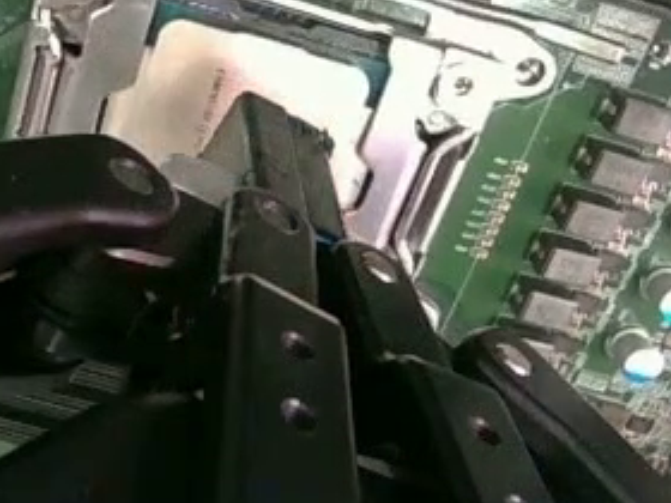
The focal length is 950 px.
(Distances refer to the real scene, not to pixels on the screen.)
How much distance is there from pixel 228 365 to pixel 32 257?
0.03 m

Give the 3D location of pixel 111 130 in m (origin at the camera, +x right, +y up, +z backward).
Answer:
(-0.041, 0.022, -0.170)

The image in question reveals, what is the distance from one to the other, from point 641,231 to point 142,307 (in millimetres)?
120

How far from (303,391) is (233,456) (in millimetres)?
14

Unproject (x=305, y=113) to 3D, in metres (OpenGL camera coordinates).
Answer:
(-0.006, 0.025, -0.172)

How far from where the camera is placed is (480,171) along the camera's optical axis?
0.19m

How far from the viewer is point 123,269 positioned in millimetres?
108

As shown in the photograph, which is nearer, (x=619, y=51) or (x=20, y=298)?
(x=20, y=298)

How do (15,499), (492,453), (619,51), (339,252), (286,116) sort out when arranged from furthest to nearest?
(619,51)
(286,116)
(339,252)
(492,453)
(15,499)

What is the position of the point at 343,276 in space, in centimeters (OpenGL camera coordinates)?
(0.1, -0.3, -12.7)

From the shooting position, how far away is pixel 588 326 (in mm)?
208

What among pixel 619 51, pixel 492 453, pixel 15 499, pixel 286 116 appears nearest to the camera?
pixel 15 499

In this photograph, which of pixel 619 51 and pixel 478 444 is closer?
pixel 478 444

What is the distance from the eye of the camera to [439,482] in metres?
0.09

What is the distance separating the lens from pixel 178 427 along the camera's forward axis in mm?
88

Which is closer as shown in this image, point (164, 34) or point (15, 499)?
point (15, 499)

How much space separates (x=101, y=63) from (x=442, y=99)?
6.2 cm

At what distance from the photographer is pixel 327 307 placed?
12.5cm

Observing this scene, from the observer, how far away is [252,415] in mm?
83

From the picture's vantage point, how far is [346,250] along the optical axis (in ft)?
0.43

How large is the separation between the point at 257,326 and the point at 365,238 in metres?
0.09

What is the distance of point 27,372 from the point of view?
0.11 metres

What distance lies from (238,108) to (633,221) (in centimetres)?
8.6
